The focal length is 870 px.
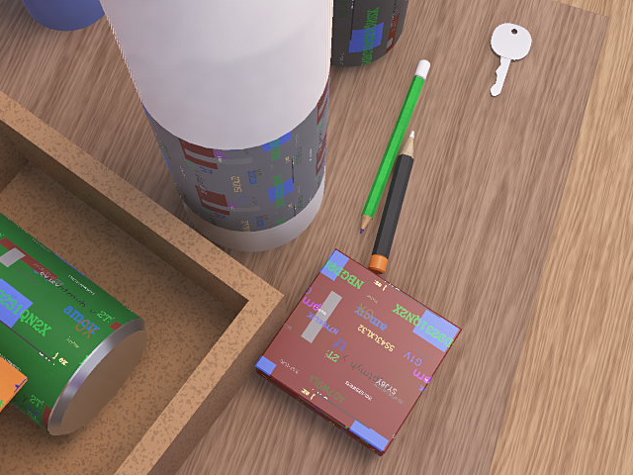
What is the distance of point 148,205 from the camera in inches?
17.78

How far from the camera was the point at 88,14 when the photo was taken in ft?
1.827

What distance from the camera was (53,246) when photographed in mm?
520

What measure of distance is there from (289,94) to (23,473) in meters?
0.275

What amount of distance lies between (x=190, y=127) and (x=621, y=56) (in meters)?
1.320

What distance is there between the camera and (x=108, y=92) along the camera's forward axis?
21.78 inches

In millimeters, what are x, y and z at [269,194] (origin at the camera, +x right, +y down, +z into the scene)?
(-23, -21, 435)

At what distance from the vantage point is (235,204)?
441 mm

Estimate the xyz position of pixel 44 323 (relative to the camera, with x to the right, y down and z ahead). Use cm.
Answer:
(-13.4, 4.2, 43.1)

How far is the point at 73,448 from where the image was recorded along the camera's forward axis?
48.5 centimetres

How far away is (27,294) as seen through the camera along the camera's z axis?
43.7 cm

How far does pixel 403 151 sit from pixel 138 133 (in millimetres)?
164

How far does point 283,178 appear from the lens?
1.390 ft

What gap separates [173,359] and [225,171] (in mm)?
147

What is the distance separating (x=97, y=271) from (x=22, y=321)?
0.290ft

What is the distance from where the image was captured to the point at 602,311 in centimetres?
137.7

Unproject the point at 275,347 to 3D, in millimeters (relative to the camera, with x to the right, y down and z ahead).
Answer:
(-22, 60, 477)

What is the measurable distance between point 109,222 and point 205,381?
0.145 m
